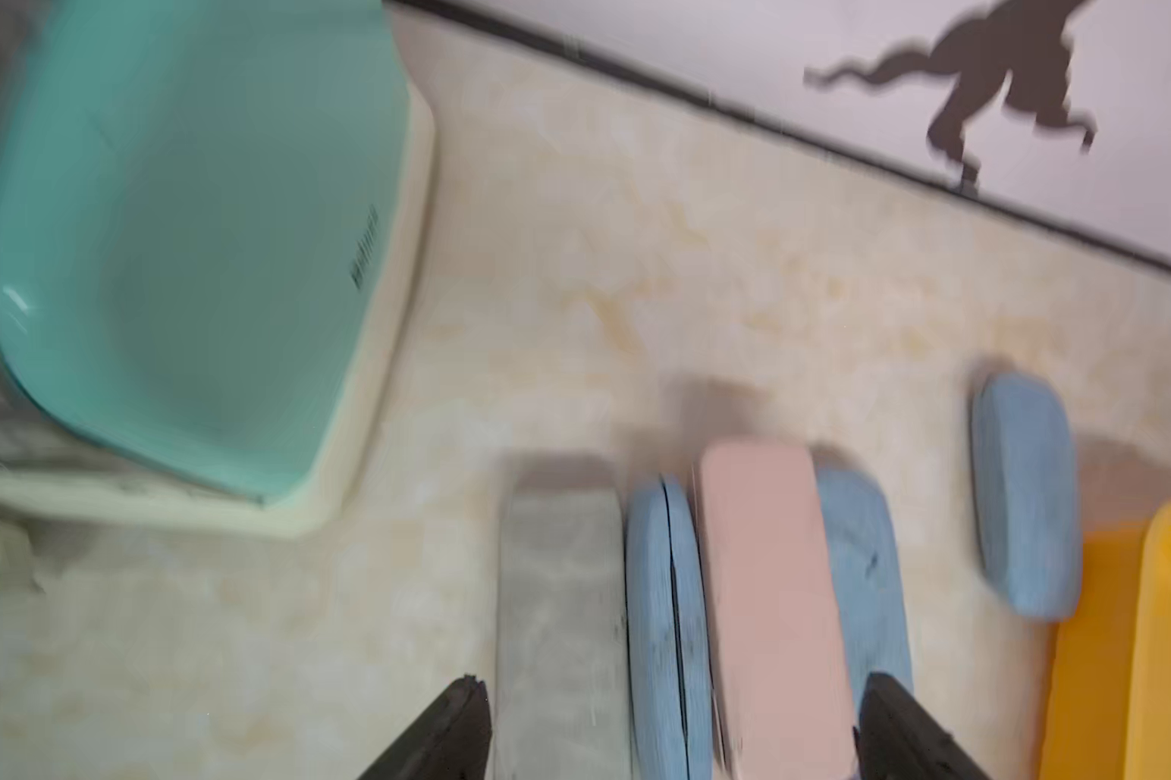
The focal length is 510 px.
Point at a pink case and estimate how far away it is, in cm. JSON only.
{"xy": [777, 646], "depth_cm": 24.7}
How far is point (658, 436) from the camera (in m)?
0.32
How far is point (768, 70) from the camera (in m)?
0.42
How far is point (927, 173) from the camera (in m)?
0.43
